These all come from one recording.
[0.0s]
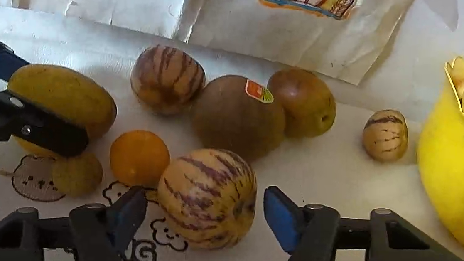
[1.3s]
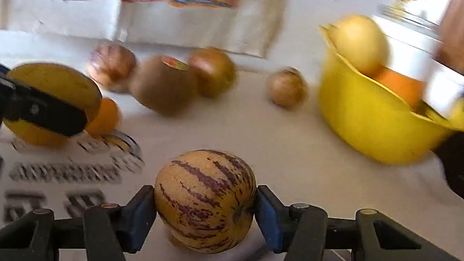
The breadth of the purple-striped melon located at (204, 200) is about 4 cm.
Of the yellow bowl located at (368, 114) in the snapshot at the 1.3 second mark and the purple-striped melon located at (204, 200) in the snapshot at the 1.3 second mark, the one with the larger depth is the yellow bowl.
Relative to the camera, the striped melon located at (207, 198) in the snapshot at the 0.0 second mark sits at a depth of 14 cm.
